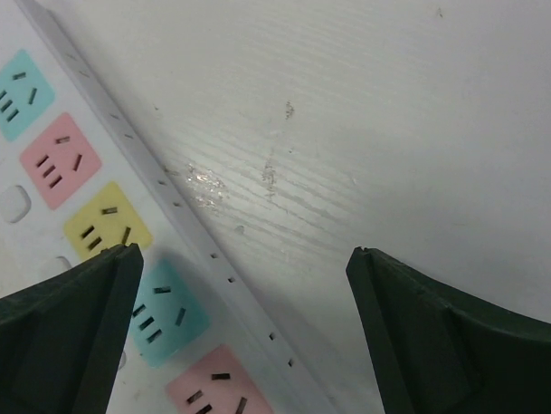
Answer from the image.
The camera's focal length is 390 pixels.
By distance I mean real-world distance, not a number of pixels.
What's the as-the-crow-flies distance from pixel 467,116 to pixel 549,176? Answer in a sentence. Pixel 549,176 lies at a distance from pixel 467,116 of about 4.0 cm.
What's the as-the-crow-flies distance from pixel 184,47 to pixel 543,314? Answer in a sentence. Pixel 543,314 lies at a distance from pixel 184,47 of about 20.1 cm.
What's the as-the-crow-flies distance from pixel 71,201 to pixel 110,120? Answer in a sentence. Pixel 110,120 lies at a distance from pixel 71,201 of about 4.1 cm.
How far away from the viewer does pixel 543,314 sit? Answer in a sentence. The estimated depth of pixel 543,314 from the camera is 16.1 cm.
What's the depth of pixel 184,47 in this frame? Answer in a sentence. Relative to the camera, pixel 184,47 sits at a depth of 19.8 cm.
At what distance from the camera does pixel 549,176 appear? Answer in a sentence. The depth of pixel 549,176 is 16.4 cm.
